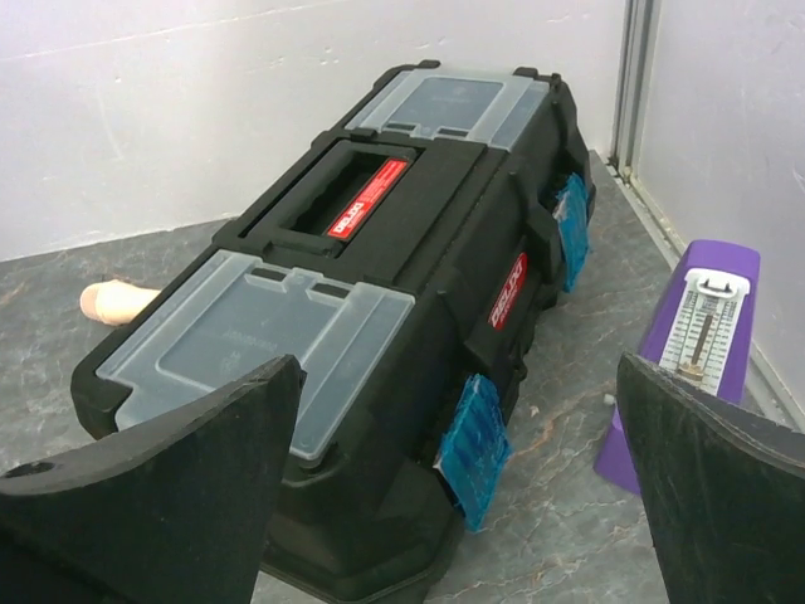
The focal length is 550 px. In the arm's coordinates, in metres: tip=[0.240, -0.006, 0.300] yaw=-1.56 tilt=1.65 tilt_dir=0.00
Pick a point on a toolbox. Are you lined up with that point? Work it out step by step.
Toolbox: at (391, 264)
Where the gripper would land if lowered vertically: (486, 507)
Offset right in the picture ≈ -0.049 m
Offset up in the picture ≈ 0.142 m
Picture right, in the arm's axes = (cos(yaw), sin(yaw)) = (cos(-1.56), sin(-1.56)) = (0.011, -1.000)
Picture up, in the arm's axes = (-sin(yaw), cos(yaw)) = (1.000, 0.011)
Move = offset right * picture right + offset up * picture up = -0.049 * (0.011, -1.000) + 0.142 * (1.000, 0.011) = (0.141, 0.051) m
New position = tip + move = (0.240, -0.006) + (0.141, 0.051) = (0.381, 0.045) m
Length of the move = sqrt(0.141^2 + 0.051^2) = 0.150 m
Lined up (within 0.02 m)? 0.150 >= 0.02, so no
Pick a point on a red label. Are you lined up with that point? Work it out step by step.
Red label: at (369, 195)
Where the gripper would land if lowered vertically: (486, 507)
Offset right in the picture ≈ -0.072 m
Offset up in the picture ≈ 0.215 m
Picture right, in the arm's axes = (cos(yaw), sin(yaw)) = (cos(-1.56), sin(-1.56)) = (0.011, -1.000)
Picture up, in the arm's axes = (-sin(yaw), cos(yaw)) = (1.000, 0.011)
Move = offset right * picture right + offset up * picture up = -0.072 * (0.011, -1.000) + 0.215 * (1.000, 0.011) = (0.214, 0.074) m
New position = tip + move = (0.240, -0.006) + (0.214, 0.074) = (0.454, 0.068) m
Length of the move = sqrt(0.214^2 + 0.074^2) = 0.226 m
Lined up (within 0.02 m)? 0.226 >= 0.02, so no
